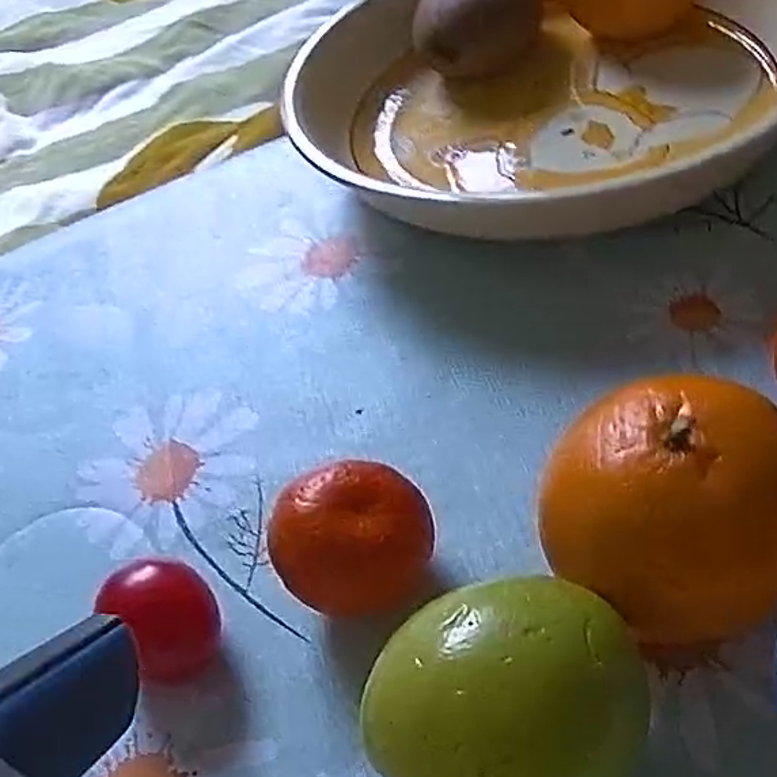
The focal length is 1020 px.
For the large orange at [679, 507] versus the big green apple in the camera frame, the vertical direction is up.
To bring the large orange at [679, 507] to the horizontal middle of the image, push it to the left.
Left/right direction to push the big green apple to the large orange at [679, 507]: right.
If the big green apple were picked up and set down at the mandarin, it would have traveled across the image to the left.
